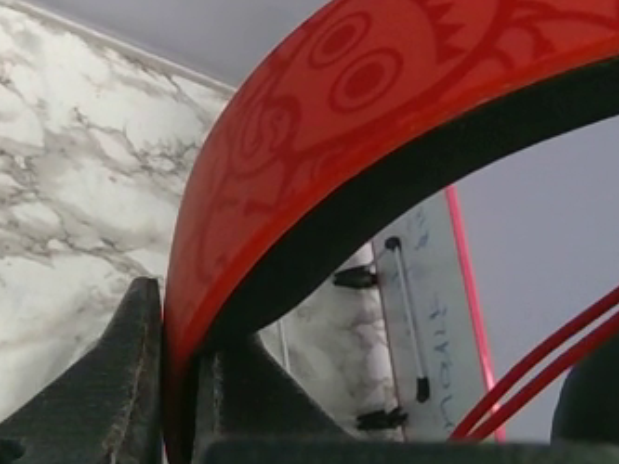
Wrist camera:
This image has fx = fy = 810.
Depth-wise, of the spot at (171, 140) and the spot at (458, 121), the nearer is the spot at (458, 121).
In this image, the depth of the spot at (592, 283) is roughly 34.6 in.
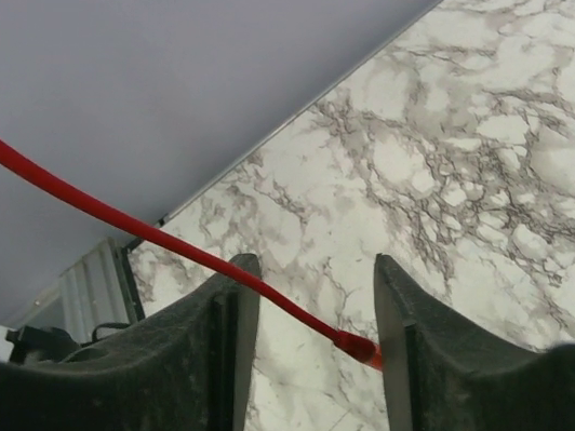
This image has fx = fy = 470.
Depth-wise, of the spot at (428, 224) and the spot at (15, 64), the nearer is the spot at (428, 224).
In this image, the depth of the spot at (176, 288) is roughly 23.5 in.
